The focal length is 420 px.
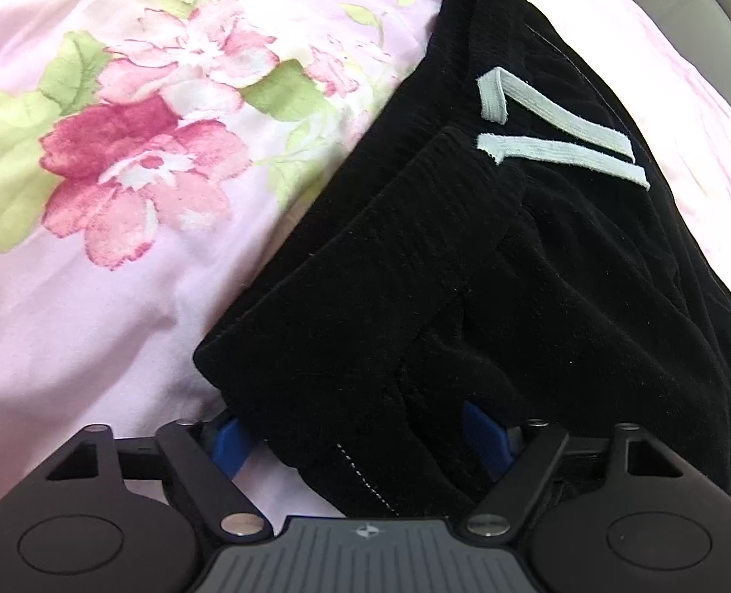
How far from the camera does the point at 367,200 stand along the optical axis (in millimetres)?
163

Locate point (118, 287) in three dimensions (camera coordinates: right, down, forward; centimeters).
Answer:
(-8.1, -0.3, 11.8)

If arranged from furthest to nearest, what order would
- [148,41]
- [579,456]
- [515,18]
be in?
[515,18] → [148,41] → [579,456]

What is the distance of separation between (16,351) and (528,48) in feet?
1.15

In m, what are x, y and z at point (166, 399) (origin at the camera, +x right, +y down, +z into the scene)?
(-0.064, 0.033, 0.119)

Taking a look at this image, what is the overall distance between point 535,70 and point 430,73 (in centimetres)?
10.2

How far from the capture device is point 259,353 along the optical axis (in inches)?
4.73

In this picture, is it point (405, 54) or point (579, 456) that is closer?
point (579, 456)

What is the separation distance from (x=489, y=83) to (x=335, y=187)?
12.1 centimetres

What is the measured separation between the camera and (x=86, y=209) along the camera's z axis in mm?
117

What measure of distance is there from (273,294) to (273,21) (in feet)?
0.50

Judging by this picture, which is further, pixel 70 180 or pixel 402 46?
pixel 402 46

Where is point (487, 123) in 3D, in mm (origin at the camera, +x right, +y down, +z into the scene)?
(67, -96, 208)

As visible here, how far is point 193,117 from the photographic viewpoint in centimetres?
14.5

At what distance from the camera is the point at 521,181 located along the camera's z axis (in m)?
0.18

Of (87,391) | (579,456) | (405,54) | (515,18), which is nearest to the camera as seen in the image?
(579,456)

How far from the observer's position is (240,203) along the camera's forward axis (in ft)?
0.48

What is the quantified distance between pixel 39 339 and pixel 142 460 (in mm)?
58

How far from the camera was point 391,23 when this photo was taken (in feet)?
0.70

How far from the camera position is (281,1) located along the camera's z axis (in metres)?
0.18

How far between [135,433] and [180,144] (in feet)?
0.35

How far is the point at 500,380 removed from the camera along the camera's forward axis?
16.1cm

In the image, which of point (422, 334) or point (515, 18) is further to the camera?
point (515, 18)
